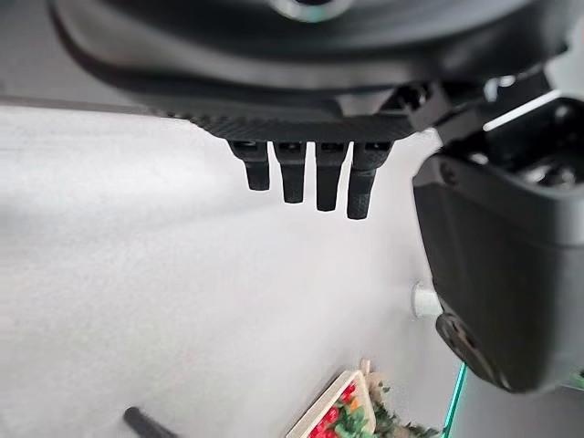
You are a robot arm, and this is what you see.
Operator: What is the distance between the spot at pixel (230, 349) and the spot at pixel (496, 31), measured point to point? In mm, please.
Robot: 808 millimeters
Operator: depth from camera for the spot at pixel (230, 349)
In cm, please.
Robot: 73.0 centimeters
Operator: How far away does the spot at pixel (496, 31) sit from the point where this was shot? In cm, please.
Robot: 4.3 centimeters
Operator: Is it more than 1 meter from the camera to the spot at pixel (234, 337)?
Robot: no
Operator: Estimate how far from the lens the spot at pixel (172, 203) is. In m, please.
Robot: 0.615 meters
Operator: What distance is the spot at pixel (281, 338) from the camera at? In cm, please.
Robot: 88.0 centimeters
